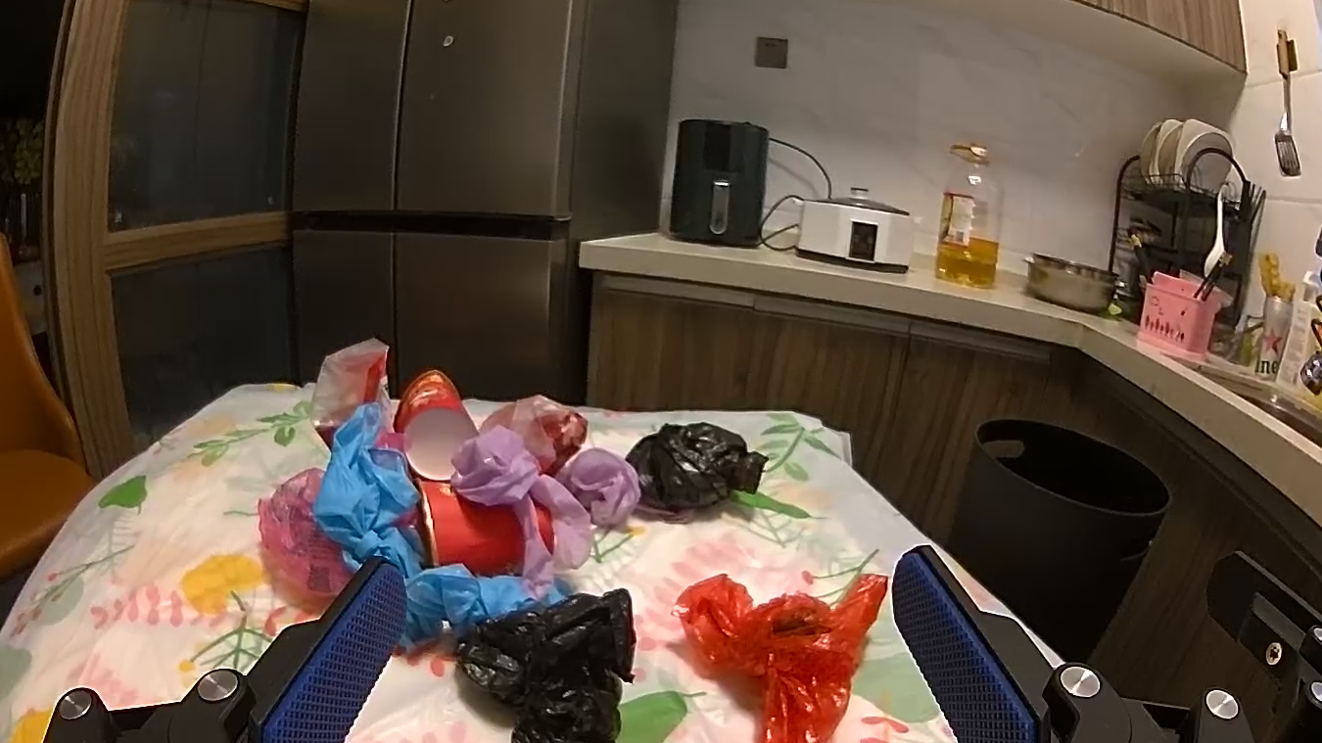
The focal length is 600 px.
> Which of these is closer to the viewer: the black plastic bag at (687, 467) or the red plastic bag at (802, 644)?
It looks like the red plastic bag is nearer.
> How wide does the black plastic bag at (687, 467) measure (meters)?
roughly 0.091m
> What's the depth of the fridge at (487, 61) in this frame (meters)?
Looks like 0.928m.
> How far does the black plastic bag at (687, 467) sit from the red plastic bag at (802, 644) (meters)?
It's about 0.197m.
